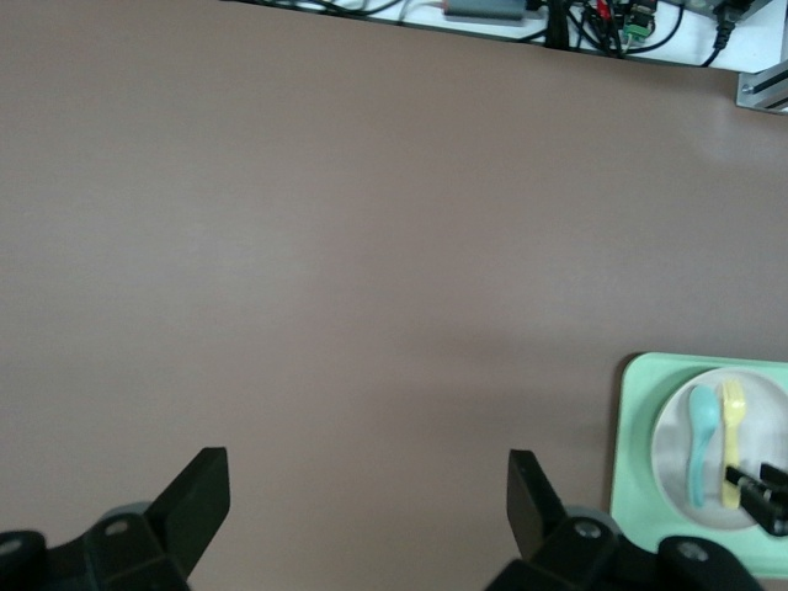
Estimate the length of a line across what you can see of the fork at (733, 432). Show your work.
True size: about 15.6 cm
Edges: (732, 507), (734, 379)
Size in pixels = sqrt((734 - 732)^2 + (507 - 379)^2) = 128 px
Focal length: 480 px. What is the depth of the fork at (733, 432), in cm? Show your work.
Depth = focal length * true size / size in pixels = 480 * 15.6 / 128 = 58.5 cm
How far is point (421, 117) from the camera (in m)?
0.561
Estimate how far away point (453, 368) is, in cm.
56.3
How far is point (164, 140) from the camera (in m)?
0.535
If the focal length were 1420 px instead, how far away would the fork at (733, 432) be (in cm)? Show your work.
Depth = focal length * true size / size in pixels = 1420 * 15.6 / 128 = 173.1 cm
